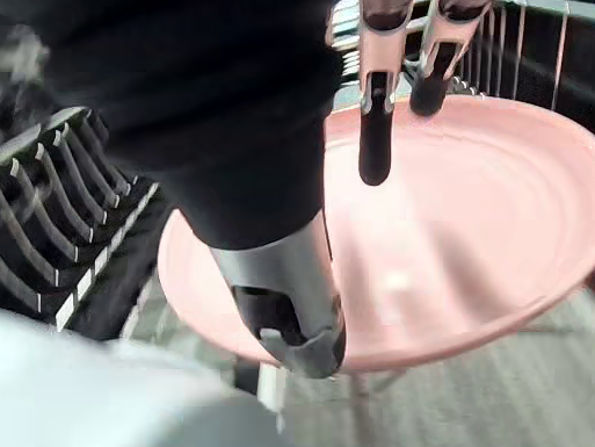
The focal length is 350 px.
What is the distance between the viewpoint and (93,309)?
287mm

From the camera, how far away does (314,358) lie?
86 mm

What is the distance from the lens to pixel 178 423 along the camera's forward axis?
0.061 m

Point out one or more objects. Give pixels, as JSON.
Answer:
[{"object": "plate", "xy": [480, 237]}]

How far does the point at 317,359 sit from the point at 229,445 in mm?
27

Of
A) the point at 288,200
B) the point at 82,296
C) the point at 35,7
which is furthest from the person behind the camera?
the point at 82,296

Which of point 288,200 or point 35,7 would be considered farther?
point 288,200

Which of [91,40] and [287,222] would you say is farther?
[287,222]

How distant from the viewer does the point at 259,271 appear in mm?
69

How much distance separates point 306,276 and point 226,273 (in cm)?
1.7

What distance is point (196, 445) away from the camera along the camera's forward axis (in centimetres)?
6.4

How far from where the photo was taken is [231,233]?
0.205ft

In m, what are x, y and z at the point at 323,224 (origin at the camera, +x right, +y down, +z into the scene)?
(0.005, 0.000, 0.072)

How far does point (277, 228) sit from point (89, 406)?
0.149ft

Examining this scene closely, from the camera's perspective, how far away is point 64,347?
2.88 inches

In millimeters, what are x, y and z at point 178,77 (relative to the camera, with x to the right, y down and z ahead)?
(-15, -19, 44)

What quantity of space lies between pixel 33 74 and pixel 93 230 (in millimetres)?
142

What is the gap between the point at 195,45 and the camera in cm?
4.2
